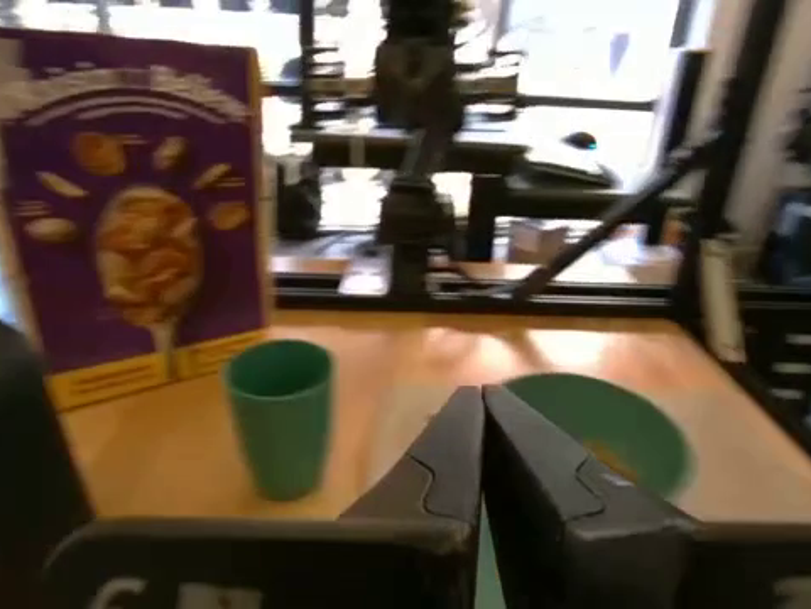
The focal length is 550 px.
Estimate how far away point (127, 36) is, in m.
0.409
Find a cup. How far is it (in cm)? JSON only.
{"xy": [279, 422], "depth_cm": 36.2}
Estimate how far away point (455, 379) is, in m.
0.565
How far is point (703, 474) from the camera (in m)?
0.453
